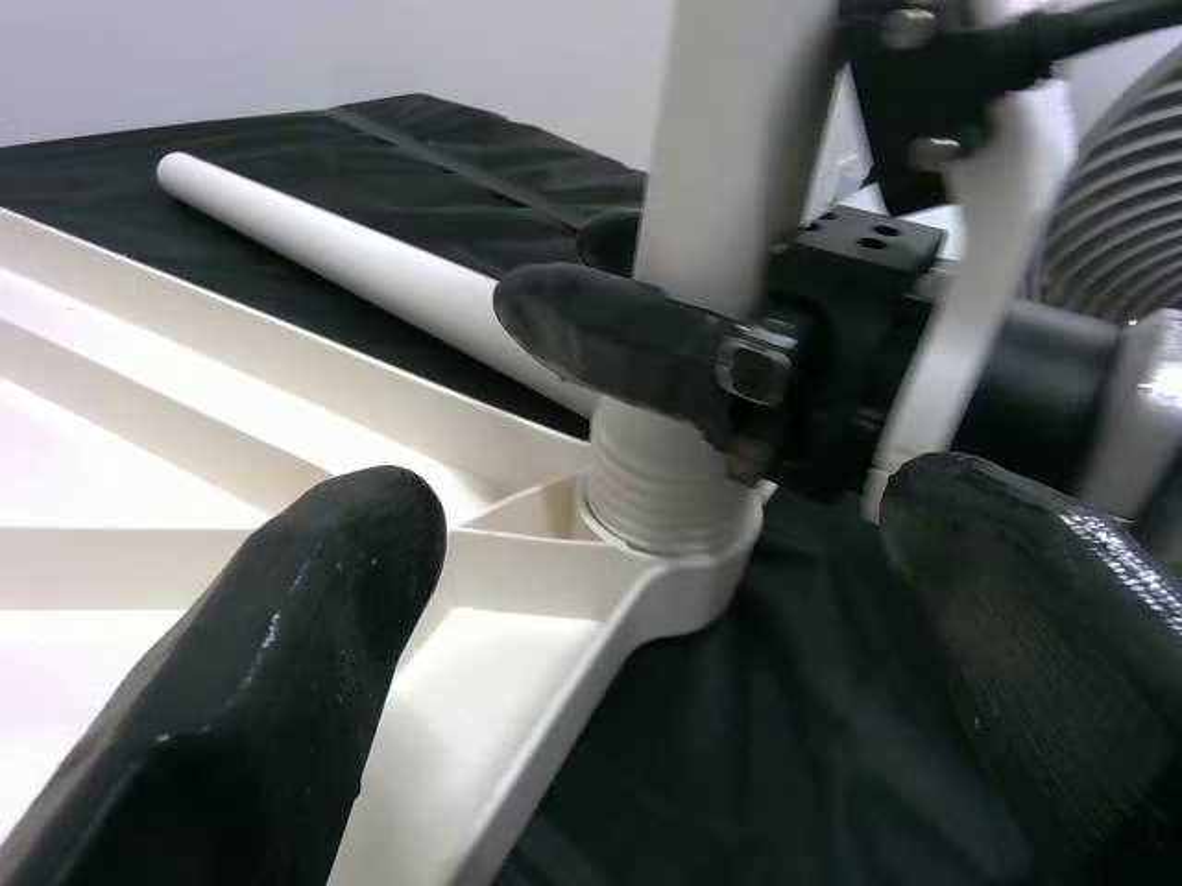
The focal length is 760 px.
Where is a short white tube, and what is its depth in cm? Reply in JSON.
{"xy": [440, 296], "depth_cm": 28.9}
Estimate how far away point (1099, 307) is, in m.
0.404
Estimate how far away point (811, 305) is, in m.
0.150
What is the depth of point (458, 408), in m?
0.232
